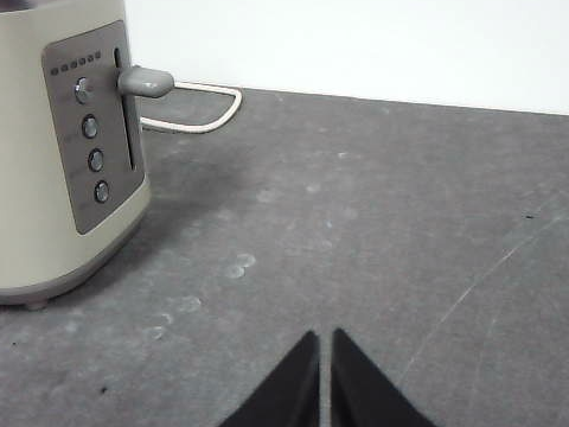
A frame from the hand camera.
Input: Say the depth of point 532,291.
Options: 0.35 m | 0.16 m
Output: 0.35 m
Input: Estimate the depth separation of point 438,408 relative to point 264,406.
Options: 0.34 m | 0.18 m
Output: 0.18 m
Input: Tell me how far it is between point 438,408 and point 532,291.
Options: 0.05 m | 0.08 m | 0.22 m | 0.13 m
Output: 0.13 m
